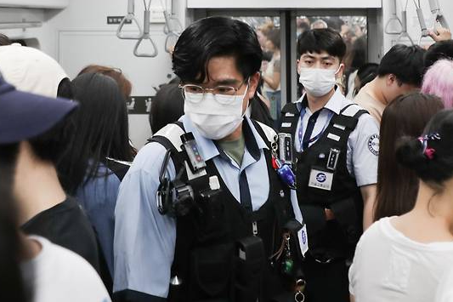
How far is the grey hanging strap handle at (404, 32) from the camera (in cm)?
575.4
